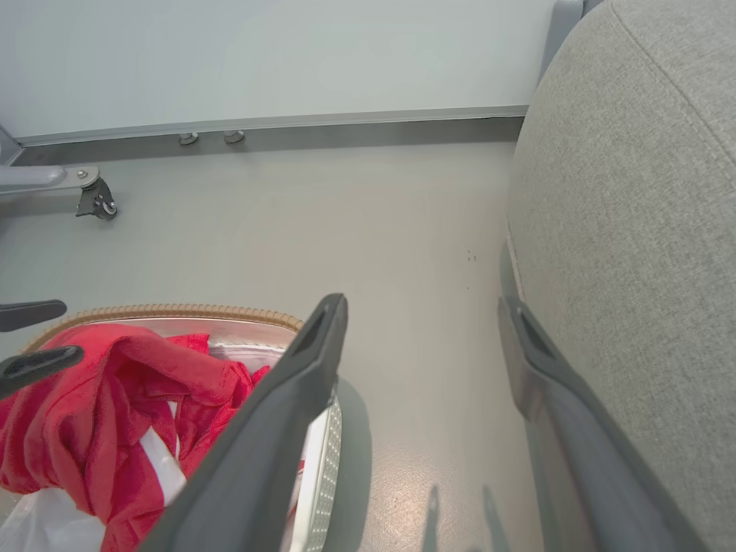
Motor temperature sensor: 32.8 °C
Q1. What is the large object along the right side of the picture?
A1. A rounded, grey fabric-covered piece of furniture.

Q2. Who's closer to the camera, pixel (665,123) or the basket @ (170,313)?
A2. pixel (665,123)

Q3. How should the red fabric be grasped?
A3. Pinch a raised fold of the fabric and lift it slowly.

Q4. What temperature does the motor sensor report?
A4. The motor sensor reports 32.8 °C.

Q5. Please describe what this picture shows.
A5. The picture shows a view past dark gripper fingers of a smooth grey floor, with a basket holding red fabric at the lower left, a rounded grey upholstered object on the right, and a white panel at the top.

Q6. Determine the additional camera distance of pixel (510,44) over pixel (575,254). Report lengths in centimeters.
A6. approx. 30.6 centimetres

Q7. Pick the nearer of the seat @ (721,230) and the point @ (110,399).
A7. the seat

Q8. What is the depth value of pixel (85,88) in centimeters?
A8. approx. 64.2 centimetres

